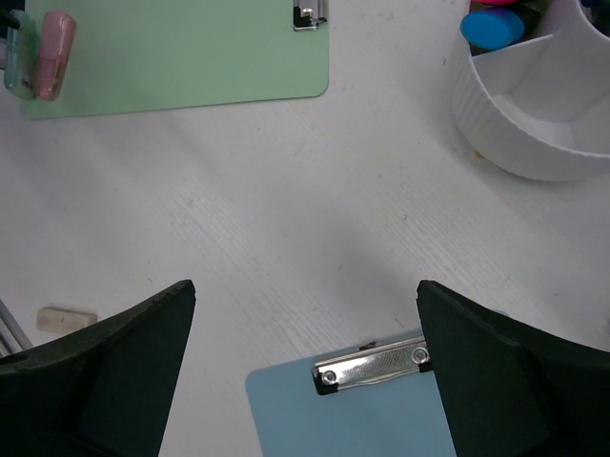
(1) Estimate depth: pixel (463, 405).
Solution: 106 millimetres.
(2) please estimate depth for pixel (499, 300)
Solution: 277 millimetres.
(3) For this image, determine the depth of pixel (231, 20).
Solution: 333 millimetres.
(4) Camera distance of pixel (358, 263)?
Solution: 299 millimetres.
